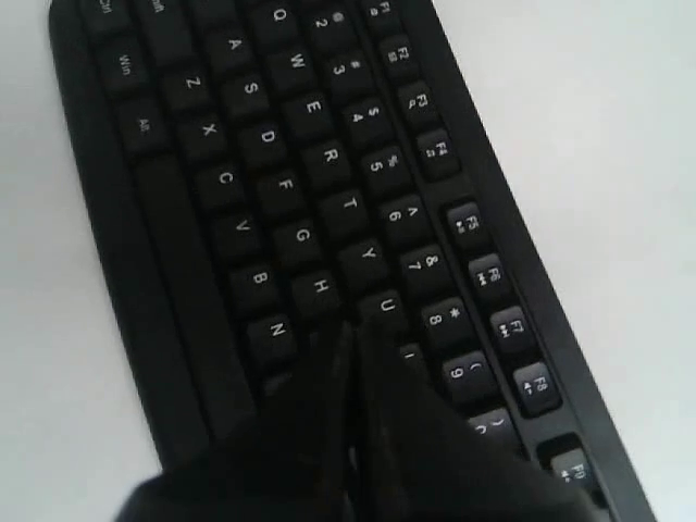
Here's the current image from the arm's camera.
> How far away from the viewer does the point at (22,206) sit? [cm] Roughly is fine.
20 centimetres
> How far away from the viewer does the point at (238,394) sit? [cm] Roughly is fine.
17 centimetres
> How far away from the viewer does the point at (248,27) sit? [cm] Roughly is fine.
19 centimetres
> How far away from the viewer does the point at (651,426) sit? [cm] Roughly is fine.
18 centimetres
